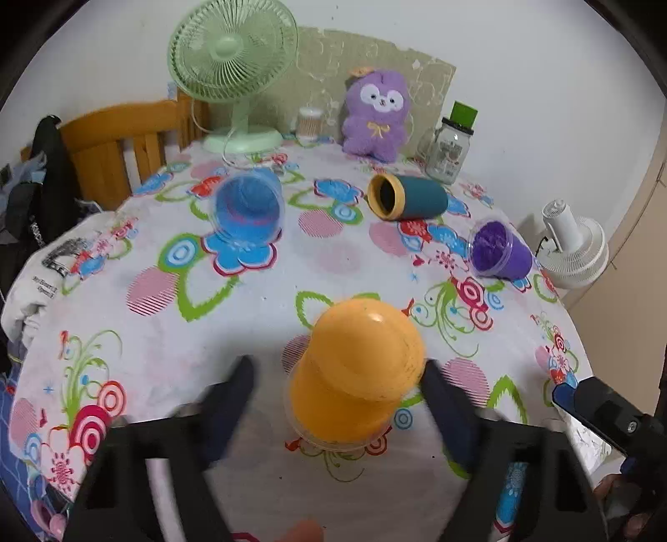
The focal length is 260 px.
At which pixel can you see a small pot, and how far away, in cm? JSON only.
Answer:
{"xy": [311, 122], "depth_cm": 47.4}

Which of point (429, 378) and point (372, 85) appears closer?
point (429, 378)

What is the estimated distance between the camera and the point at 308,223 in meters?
0.289

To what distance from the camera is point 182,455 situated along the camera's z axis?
0.171ft

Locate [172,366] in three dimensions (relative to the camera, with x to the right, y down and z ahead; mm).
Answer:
(-119, 56, 155)

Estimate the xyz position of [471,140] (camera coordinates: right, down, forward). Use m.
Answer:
(0.358, -0.395, 0.523)

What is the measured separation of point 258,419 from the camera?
0.147 meters

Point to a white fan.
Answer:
(571, 245)

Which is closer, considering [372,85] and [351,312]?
[351,312]

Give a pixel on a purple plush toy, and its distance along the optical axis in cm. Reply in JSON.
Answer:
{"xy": [376, 116], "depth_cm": 42.2}

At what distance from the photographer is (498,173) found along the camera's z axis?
1.919 ft

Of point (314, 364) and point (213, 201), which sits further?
point (213, 201)

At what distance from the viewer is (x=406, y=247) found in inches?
11.63

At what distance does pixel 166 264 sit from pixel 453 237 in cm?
36.0

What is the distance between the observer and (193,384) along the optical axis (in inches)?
5.94

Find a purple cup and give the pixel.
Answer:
(498, 250)

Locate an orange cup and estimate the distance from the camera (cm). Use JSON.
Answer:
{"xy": [354, 375], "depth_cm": 9.7}

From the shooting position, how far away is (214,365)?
0.164 metres

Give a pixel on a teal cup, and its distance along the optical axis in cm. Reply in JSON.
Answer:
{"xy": [405, 196], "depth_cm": 29.2}

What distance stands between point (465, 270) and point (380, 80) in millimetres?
441

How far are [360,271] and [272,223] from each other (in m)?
0.104

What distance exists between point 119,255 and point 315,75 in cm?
52.6

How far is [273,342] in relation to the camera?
18.6cm
